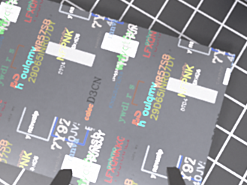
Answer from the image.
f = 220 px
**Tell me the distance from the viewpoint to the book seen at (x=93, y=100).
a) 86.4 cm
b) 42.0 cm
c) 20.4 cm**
c)

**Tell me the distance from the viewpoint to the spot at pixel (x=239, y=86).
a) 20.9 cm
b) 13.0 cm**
a)

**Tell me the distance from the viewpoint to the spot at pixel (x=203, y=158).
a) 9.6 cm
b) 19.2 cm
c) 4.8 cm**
b)

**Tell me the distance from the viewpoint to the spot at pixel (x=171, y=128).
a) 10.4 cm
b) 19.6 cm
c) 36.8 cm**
b)

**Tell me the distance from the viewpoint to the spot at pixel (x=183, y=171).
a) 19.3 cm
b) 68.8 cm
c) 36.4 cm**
a)

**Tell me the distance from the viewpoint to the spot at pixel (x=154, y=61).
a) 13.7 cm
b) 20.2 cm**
b)

